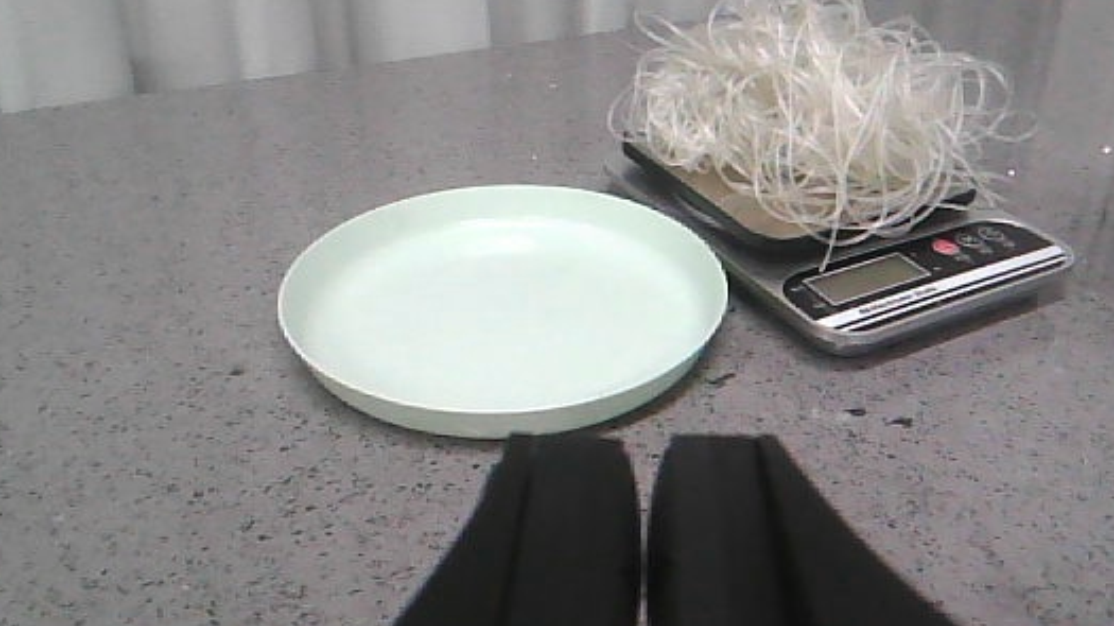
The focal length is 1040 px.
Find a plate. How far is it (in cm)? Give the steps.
Pixel: (484, 313)
Endpoints: (284, 329), (726, 292)
Size in pixels = sqrt((726 - 284)^2 + (329 - 292)^2) = 444 px
Real size ≈ 18.0 cm
Distance = focal length * real size / size in pixels = 1040 * 18.0 / 444 = 42.2 cm
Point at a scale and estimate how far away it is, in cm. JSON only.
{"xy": [885, 289], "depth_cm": 44.1}
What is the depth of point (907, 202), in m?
0.476
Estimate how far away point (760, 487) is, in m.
0.104
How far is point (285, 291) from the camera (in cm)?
42.5
